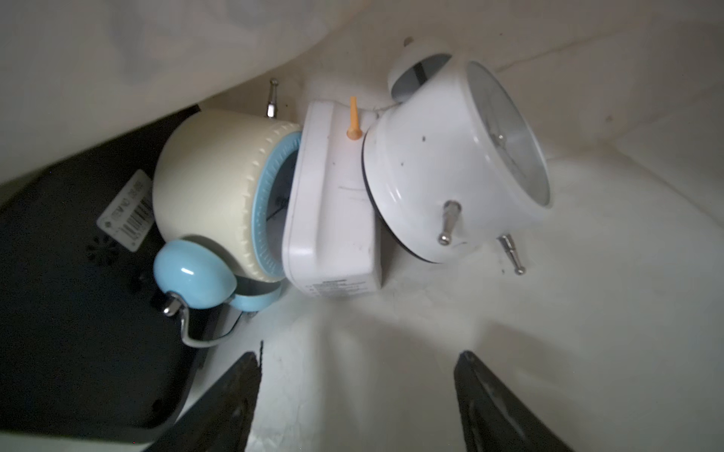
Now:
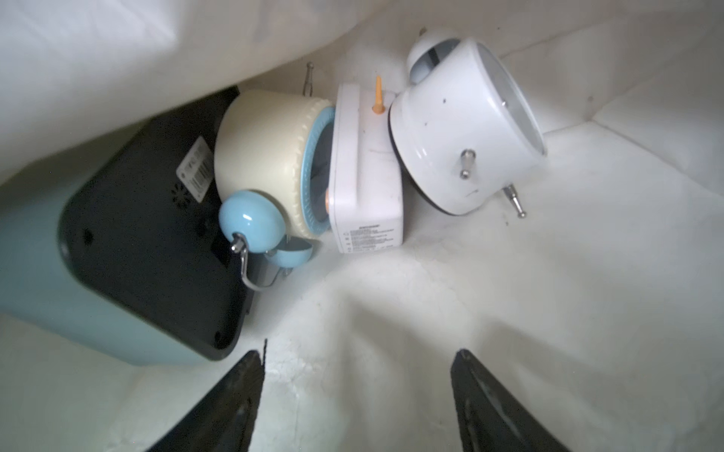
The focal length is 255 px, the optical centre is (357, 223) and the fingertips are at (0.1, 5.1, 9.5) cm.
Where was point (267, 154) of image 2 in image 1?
[210, 196]
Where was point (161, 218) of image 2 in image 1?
[76, 281]
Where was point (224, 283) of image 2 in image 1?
[167, 341]
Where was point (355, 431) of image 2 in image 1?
out of view
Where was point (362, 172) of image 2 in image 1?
[327, 216]
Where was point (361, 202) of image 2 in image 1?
[323, 255]
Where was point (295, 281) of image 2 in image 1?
[259, 326]
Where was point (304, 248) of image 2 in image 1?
[268, 291]
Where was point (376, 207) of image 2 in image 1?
[342, 261]
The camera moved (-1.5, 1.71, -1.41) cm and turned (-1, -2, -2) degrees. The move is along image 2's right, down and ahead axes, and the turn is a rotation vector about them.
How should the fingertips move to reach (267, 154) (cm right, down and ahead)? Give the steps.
In image 1: (210, 196)
Lens distortion: small
With the camera's turn undone = (210, 196) rotated by (1, 2, 2) degrees = (222, 187)
Parallax in x = 222 - 267 = -45 px
Pixels from centre = 222 - 357 = -135 px
Depth = (focal length × move right - pixels from centre × move ahead) / parallax = (255 × (-1.5) - (-135) × (-1.41)) / (-45) = (-382.5 - 190.35) / (-45) = -572.85 / (-45) = 12.7 cm
Right of the camera ≈ -4.5 cm
Down from the camera ≈ -3.2 cm
From the fingertips = (right, down, depth) - fingertips = (-4.5, -3.2, 12.7) - (0.1, 5.1, 9.5) = (-4.6, -8.3, 3.2) cm
Between the fingers? no
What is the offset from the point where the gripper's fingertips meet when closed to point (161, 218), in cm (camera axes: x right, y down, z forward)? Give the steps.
In image 1: (76, 281)
Lens distortion: small
With the camera's turn undone = (76, 281) rotated by (1, 2, 2) degrees = (94, 265)
Parallax in x = 94 - 161 = -67 px
Pixels from centre = 94 - 357 = -263 px
Depth = (focal length × move right - pixels from centre × move ahead) / parallax = (255 × (-1.5) - (-263) × (-1.41)) / (-67) = (-382.5 - 370.83) / (-67) = -753.33 / (-67) = 11.2 cm
Right of the camera = (x - centre x) × depth / focal length = (161 - 357) × 11.2 / 255 = -8.6 cm
Down from the camera = (y - centre y) × depth / focal length = (218 - 223) × 11.2 / 255 = -0.2 cm
From the fingertips = (right, down, depth) - fingertips = (-8.6, -0.2, 11.2) - (0.1, 5.1, 9.5) = (-8.7, -5.3, 1.7) cm
Between the fingers? no
